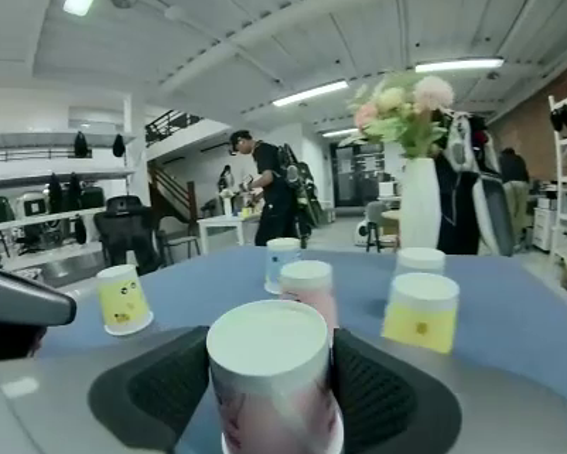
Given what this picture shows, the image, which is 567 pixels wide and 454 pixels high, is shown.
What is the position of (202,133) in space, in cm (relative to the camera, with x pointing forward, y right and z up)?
(494.9, -202.7, 237.3)

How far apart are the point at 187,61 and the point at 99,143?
1593 millimetres

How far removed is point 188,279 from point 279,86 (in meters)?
4.045

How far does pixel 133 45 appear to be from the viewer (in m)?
1.709

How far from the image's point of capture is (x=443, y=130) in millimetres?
338

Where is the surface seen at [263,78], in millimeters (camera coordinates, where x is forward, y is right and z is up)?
(3132, -309, 2475)

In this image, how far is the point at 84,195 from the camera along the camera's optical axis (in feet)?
5.673

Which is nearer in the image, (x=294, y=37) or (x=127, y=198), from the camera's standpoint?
(x=127, y=198)

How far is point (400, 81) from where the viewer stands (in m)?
0.292

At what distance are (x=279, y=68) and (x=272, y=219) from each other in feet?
8.494

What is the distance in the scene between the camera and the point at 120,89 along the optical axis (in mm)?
2229

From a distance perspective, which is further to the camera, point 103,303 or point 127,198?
point 127,198

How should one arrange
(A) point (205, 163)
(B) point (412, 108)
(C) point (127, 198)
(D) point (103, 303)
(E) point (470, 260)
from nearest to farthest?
(D) point (103, 303) < (B) point (412, 108) < (E) point (470, 260) < (C) point (127, 198) < (A) point (205, 163)

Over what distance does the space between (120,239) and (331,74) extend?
3.809m

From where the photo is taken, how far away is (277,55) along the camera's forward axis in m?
2.511

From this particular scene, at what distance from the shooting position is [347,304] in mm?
296

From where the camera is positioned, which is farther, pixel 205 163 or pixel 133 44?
pixel 205 163

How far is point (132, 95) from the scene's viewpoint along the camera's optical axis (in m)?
2.381

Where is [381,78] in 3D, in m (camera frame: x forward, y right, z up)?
(3.153, 1.740, 2.598)

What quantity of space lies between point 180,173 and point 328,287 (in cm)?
659.4

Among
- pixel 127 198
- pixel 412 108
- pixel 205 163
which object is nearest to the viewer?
pixel 412 108

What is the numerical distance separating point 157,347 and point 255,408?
0.151 feet

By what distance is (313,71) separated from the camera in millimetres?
2993
